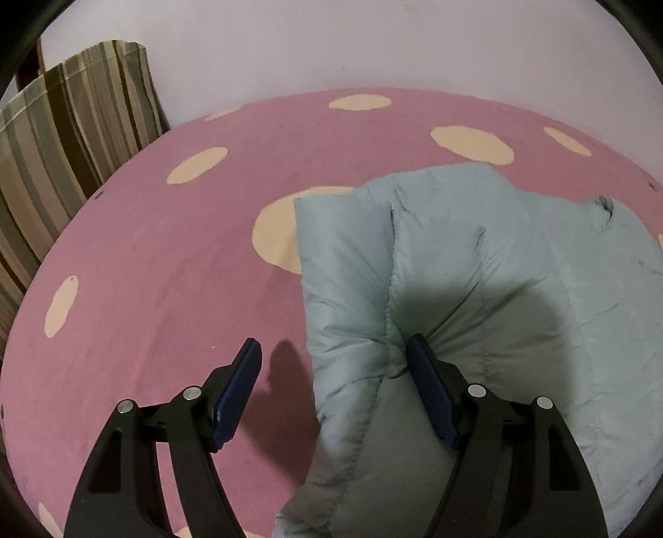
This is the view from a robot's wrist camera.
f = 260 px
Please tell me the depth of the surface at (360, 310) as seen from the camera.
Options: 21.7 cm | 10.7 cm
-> 10.7 cm
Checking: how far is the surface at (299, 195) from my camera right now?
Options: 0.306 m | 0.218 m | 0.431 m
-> 0.218 m
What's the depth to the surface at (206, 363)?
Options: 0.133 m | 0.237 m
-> 0.133 m
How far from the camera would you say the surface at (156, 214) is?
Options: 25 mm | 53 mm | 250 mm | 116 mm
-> 250 mm
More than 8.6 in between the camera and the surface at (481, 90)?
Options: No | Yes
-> Yes
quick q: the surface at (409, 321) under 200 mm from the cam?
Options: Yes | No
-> Yes
